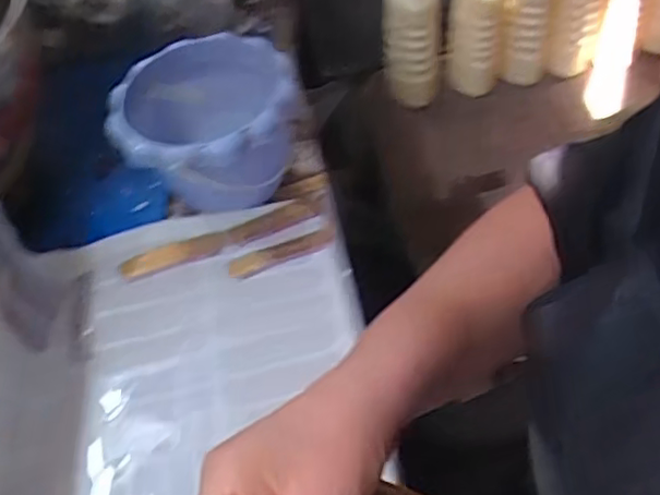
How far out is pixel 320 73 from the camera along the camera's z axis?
3.872 feet

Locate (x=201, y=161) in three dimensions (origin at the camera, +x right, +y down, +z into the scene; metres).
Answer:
(-0.102, -0.068, 0.544)

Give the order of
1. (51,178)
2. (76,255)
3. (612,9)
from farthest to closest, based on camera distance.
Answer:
(612,9), (51,178), (76,255)

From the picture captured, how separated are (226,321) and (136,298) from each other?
3.24 inches

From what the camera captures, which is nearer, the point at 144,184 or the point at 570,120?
the point at 144,184

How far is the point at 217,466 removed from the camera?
0.288 meters

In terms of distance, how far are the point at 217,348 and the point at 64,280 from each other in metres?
0.156

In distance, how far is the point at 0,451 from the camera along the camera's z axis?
0.474 m

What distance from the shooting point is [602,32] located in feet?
3.494

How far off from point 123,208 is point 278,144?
0.656 ft

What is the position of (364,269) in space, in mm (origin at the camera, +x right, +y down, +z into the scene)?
(58, 37, 1143)

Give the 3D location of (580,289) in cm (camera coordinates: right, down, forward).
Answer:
(12.4, 2.1, 34.0)

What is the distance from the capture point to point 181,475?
19.14 inches

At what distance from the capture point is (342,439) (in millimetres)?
289

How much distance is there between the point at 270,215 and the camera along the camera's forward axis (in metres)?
0.622

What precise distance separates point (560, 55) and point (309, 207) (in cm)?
66.3

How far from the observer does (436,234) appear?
101.6 centimetres

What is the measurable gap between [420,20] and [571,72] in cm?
28.1

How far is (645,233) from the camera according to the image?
0.305m

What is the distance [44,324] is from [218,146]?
0.211 meters

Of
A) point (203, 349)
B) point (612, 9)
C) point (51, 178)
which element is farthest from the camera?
point (612, 9)

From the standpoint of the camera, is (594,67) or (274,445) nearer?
(274,445)

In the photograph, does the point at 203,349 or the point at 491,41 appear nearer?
the point at 203,349
